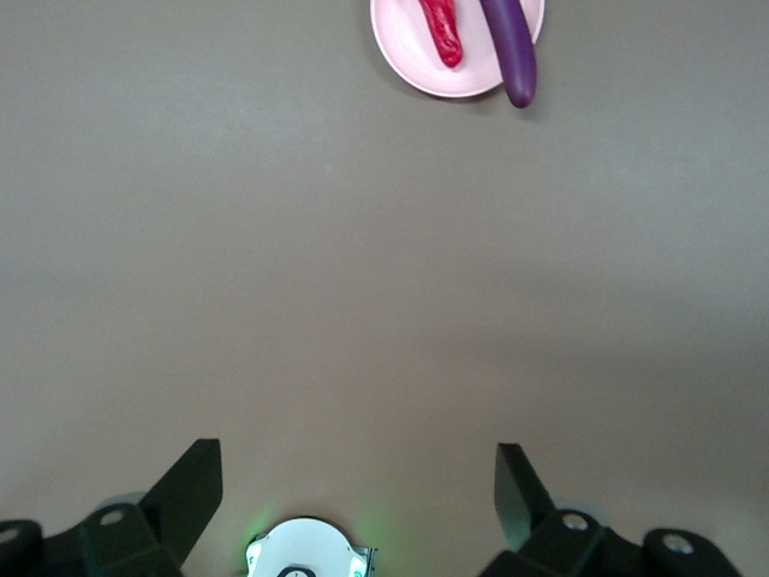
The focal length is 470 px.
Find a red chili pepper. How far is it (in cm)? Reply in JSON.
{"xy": [452, 48], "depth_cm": 54.0}
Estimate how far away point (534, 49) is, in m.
0.564
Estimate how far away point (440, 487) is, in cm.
69.7
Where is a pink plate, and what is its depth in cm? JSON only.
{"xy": [399, 23], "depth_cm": 55.6}
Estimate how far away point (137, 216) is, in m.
0.620
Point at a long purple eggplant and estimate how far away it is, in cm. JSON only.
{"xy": [506, 18], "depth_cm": 49.7}
